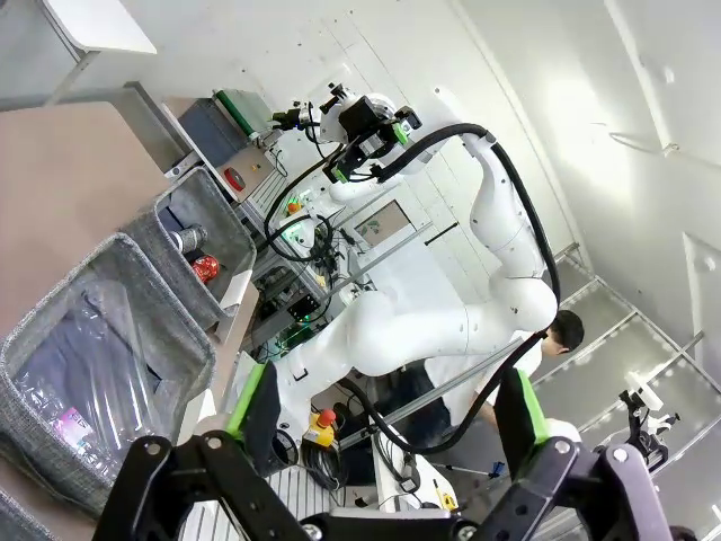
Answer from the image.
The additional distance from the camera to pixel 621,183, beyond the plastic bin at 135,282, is 1.8 m.
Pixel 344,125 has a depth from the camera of 0.6 m.
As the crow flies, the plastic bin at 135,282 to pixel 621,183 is 2.8 m.
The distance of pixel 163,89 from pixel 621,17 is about 3.4 m.
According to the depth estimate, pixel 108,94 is 2.4 m from the camera.
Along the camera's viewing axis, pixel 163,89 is 3.0 m out.
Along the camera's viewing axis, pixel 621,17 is 1.3 m out.
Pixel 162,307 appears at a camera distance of 0.5 m.
